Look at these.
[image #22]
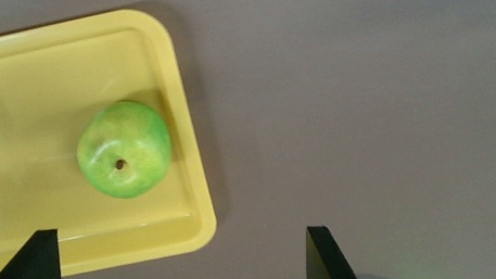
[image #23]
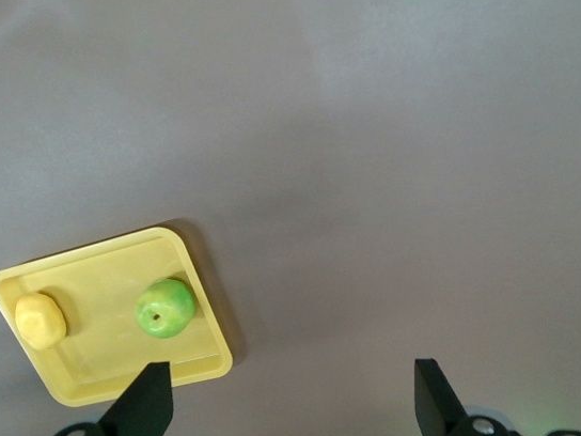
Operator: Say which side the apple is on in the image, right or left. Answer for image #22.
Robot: left
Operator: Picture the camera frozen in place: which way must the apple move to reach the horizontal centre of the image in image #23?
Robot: right
